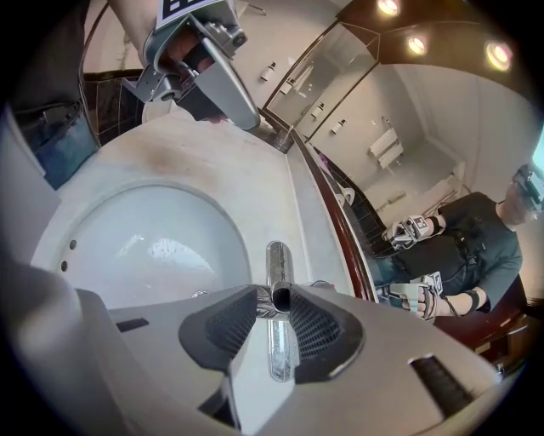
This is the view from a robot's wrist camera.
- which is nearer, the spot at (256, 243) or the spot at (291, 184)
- The spot at (256, 243).
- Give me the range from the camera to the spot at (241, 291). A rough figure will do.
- Approx. 4 inches.
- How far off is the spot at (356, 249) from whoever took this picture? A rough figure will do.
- Approx. 9 inches.
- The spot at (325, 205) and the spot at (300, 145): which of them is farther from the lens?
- The spot at (300, 145).
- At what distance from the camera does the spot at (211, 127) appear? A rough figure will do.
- Approx. 17 inches.
